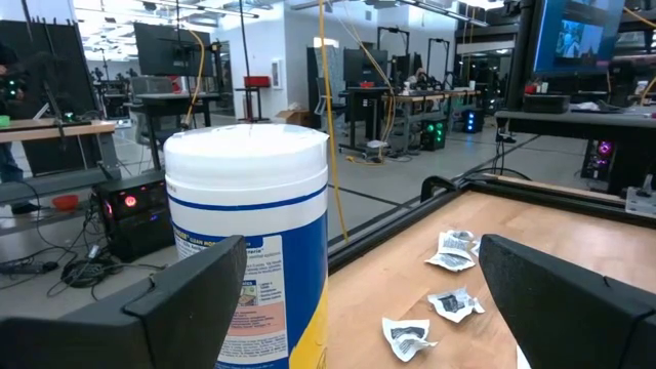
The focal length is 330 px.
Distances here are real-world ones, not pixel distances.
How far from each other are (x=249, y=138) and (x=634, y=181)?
3.569 ft

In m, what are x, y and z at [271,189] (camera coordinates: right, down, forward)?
(-0.032, 0.001, 0.181)

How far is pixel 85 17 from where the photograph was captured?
4139mm

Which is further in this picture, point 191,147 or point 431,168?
point 431,168

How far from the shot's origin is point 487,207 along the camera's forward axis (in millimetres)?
664

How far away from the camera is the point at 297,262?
0.203 meters

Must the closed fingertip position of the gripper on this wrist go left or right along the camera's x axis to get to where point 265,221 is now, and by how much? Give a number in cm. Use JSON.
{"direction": "left", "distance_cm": 4.6}

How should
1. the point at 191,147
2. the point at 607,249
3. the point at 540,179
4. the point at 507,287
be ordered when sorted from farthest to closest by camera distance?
the point at 540,179
the point at 607,249
the point at 191,147
the point at 507,287

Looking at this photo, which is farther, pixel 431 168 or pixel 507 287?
pixel 431 168

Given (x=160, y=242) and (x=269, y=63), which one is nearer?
(x=160, y=242)

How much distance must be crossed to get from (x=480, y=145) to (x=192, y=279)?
560.1 cm

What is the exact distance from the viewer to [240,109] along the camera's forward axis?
5901 millimetres

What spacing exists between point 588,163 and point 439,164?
1528 millimetres

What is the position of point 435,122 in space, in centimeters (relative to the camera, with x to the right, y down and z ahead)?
(156.7, -97.7, 496.7)

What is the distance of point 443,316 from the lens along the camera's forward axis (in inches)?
13.93

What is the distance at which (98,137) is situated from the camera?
2.054 meters

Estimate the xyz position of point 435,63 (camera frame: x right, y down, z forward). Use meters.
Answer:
(1.802, -2.148, 5.697)

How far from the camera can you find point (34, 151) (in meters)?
2.045

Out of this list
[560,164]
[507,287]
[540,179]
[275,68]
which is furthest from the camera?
[275,68]

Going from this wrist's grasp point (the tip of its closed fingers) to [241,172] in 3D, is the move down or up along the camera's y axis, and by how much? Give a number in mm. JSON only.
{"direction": "up", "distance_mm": 27}

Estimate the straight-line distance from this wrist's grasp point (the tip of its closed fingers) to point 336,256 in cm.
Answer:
34.8

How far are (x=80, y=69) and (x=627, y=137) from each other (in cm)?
325.6

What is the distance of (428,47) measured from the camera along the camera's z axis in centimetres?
557.1

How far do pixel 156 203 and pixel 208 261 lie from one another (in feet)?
7.525

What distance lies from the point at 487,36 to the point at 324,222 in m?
6.297

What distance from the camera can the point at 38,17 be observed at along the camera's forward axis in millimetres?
2349

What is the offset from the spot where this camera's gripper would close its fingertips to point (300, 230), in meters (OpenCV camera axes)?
(-0.028, 0.006, 0.087)
